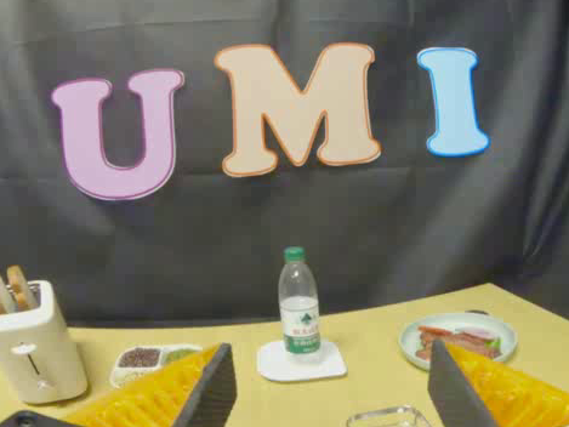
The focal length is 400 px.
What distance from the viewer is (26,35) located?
2.379ft

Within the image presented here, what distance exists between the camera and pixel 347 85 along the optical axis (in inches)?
31.91

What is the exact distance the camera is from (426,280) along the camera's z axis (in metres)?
0.869

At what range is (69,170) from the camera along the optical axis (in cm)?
79.0

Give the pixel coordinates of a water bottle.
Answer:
(299, 301)

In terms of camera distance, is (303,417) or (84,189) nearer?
(303,417)

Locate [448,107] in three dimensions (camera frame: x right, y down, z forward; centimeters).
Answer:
(37.1, -27.9, 82.5)

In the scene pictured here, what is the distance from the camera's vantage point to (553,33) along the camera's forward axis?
75.4cm

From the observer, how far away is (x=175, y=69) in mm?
778

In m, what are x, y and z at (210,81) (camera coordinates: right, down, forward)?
(-0.163, -0.314, 0.789)

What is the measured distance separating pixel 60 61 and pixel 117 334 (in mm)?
698

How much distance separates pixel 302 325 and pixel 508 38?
92.1 centimetres

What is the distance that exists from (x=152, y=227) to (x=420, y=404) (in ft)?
2.112

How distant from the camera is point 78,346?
2.252ft

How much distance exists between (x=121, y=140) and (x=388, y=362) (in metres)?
0.718

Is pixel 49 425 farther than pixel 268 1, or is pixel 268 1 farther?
pixel 268 1

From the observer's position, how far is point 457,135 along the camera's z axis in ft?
2.743
